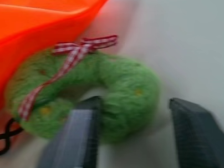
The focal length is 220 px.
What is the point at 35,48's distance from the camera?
0.365ft

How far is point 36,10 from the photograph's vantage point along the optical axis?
110 mm

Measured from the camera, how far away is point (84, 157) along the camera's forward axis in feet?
0.197

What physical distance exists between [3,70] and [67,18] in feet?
0.135

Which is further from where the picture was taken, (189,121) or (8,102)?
(8,102)

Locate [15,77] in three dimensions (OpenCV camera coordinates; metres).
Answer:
(-0.048, -0.003, 0.108)

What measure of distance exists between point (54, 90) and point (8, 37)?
0.031 meters

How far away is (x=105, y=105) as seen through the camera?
97 mm

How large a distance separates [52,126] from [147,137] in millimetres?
45

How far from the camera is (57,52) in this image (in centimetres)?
11.1

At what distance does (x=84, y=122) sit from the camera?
7.2 cm

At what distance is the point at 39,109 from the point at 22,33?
36 millimetres

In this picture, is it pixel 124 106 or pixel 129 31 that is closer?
pixel 124 106

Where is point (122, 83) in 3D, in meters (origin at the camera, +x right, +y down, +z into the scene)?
(0.005, 0.000, 0.100)

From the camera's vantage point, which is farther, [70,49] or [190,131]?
[70,49]

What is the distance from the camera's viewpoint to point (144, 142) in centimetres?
10.4

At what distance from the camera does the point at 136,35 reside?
0.486ft

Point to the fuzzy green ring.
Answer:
(105,93)
